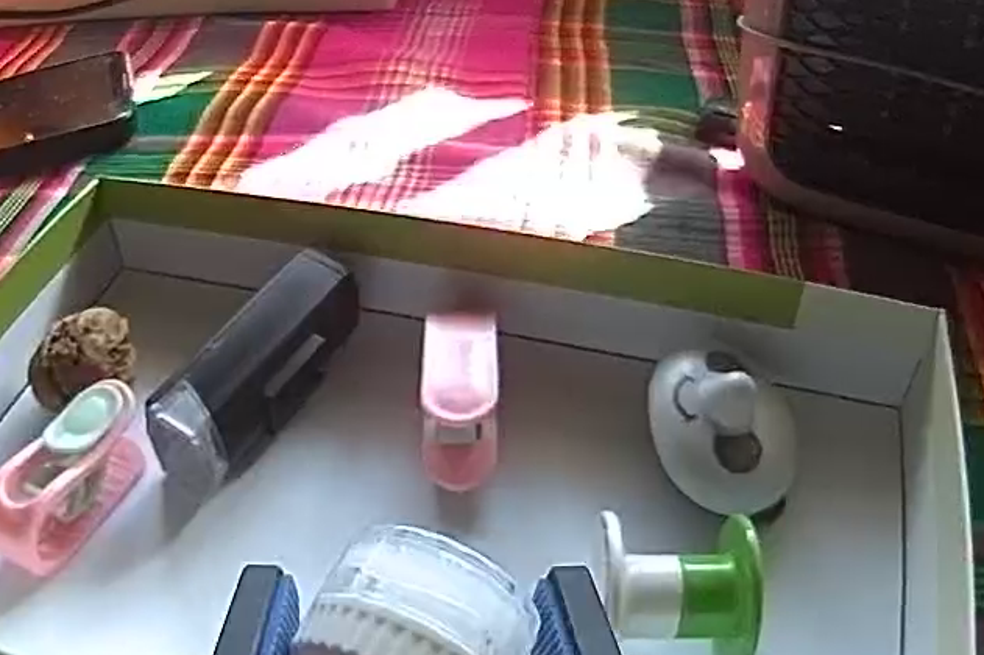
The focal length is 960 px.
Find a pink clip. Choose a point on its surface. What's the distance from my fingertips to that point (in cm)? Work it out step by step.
Where the fingertips would meet: at (412, 619), depth: about 12.9 cm
Pink clip: at (459, 353), depth: about 22.3 cm
Ahead = object depth - fingertip depth = 22.3 - 12.9 = 9.4 cm
Right of the fingertips: about 1.2 cm
Down from the fingertips: about -3.7 cm
Total distance = sqrt(ahead^2 + right^2 + down^2) = sqrt(9.4^2 + 1.2^2 + (-3.7)^2) = 10.2 cm
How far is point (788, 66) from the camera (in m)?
0.260
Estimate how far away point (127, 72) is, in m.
0.375
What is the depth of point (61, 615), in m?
0.201
